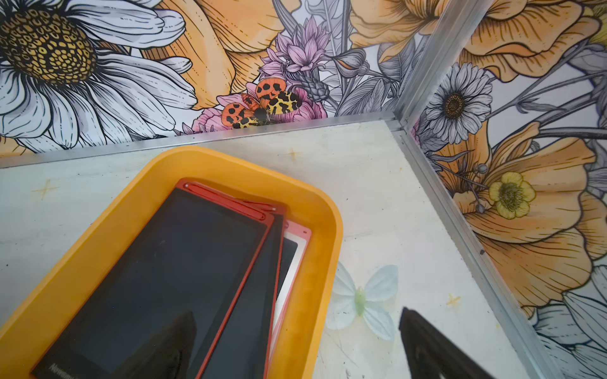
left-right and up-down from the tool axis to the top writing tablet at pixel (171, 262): 15.6 cm left, then 9.2 cm down
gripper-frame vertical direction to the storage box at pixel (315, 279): down
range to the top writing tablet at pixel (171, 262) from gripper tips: 22.5 cm
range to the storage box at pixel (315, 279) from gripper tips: 14.8 cm
